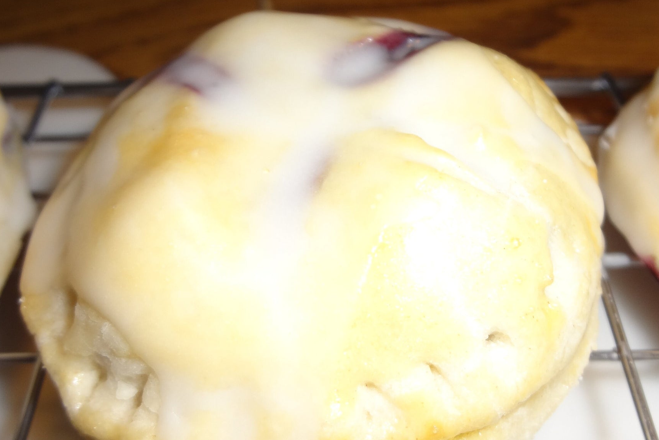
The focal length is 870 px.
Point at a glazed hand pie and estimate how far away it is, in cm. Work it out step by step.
Pixel: (320, 272)
Opposite edges: (43, 356), (596, 188)
Span in pixels = √((596 - 43)² + (356 - 188)²) = 578 px
True span ≈ 8.3 cm
Depth = focal length × true span / span in pixels = 870 × 8.3 / 578 = 12.5 cm
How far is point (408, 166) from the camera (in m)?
0.12
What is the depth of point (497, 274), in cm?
12.4
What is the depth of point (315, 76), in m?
0.14
